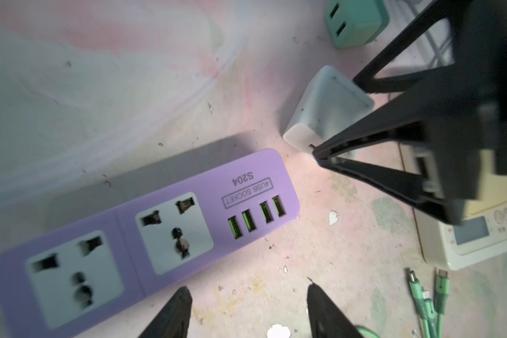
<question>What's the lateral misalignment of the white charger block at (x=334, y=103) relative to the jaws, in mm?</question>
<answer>Right 62 mm.</answer>
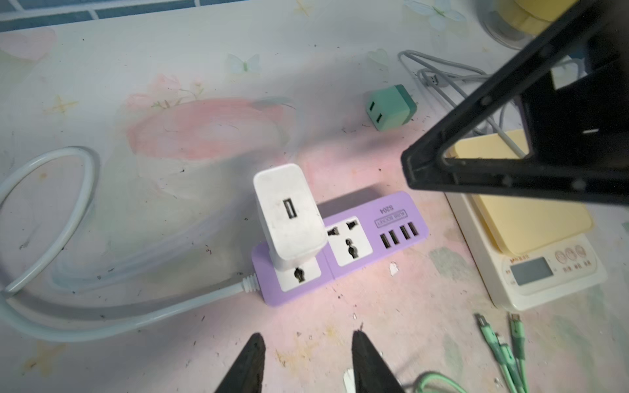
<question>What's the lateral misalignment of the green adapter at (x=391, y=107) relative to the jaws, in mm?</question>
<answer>Right 98 mm.</answer>
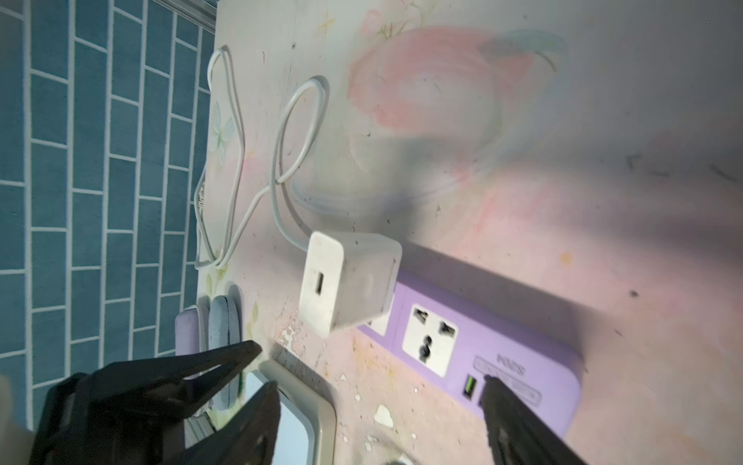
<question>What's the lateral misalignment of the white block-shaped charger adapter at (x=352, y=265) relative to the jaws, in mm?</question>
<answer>Left 14 mm.</answer>
